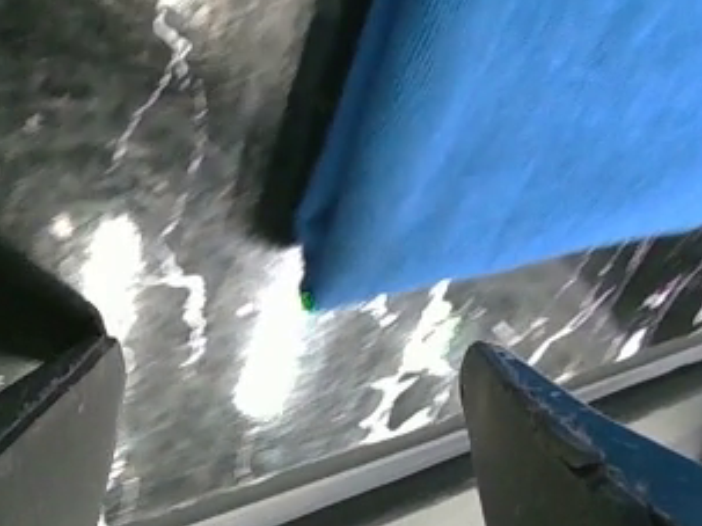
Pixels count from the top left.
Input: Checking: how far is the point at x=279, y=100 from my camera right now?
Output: The distance between the lens and the point at x=279, y=100 is 137 millimetres.
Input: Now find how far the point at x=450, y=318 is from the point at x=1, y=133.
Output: In the real scene, the point at x=1, y=133 and the point at x=450, y=318 are separated by 128 millimetres, point to point.
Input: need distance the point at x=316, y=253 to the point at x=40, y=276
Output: As the crow flies, the point at x=316, y=253 to the point at x=40, y=276 is 47 millimetres.
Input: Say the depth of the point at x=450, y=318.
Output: The camera's distance to the point at x=450, y=318 comes out to 215 millimetres.
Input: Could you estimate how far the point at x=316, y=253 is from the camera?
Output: The estimated depth of the point at x=316, y=253 from the camera is 156 millimetres.
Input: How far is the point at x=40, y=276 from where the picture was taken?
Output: The scene depth at the point at x=40, y=276 is 130 millimetres.
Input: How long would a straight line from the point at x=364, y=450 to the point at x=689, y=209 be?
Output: The real-world distance between the point at x=364, y=450 and the point at x=689, y=209 is approximately 100 millimetres.
